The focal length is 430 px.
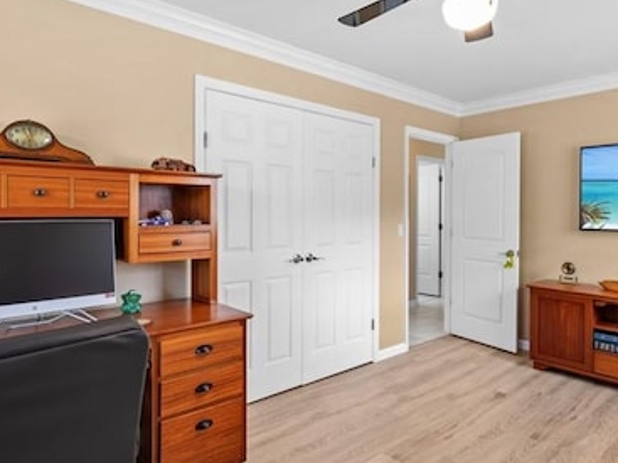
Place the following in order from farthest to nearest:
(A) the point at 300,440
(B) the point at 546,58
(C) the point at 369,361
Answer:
1. (C) the point at 369,361
2. (B) the point at 546,58
3. (A) the point at 300,440

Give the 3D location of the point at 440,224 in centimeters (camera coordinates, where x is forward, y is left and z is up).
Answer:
(620, -197, 11)

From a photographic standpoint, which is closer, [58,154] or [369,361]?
[58,154]

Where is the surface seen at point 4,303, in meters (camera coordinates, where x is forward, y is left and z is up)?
(1.98, 1.26, -0.30)

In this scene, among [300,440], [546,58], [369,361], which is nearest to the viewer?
[300,440]

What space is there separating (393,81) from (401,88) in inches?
5.7

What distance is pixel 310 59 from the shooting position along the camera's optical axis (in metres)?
3.21

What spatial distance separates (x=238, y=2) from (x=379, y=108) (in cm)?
165

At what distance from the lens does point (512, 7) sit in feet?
7.60

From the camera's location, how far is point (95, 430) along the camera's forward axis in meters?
1.31

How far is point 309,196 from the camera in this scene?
3327mm

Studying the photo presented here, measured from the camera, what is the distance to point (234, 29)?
283cm

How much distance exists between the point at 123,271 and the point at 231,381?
87 cm

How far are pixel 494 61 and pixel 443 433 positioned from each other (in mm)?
2674

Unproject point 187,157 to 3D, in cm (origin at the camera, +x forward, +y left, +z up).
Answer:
(276, 73, 46)

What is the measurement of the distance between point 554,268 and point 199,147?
325 centimetres

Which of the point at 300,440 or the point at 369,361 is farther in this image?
the point at 369,361

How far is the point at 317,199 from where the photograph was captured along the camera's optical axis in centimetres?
338

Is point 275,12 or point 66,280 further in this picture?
point 275,12

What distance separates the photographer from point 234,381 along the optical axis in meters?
2.21

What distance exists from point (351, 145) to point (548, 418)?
243cm

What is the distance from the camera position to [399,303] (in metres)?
4.04

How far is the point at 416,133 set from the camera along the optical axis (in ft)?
13.4
